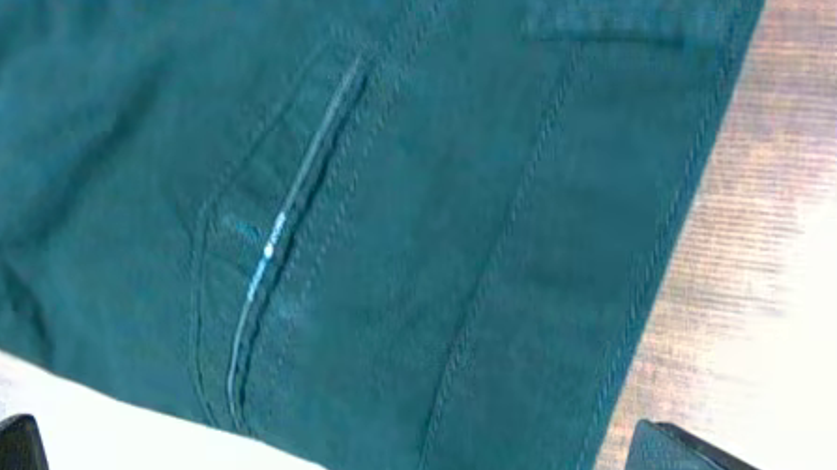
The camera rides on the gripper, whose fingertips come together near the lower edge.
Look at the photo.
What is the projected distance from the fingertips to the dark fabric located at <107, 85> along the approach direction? 14.2cm.
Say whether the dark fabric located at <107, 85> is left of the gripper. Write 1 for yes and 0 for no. 1
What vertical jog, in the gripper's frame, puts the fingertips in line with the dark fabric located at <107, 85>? 2.8cm up.
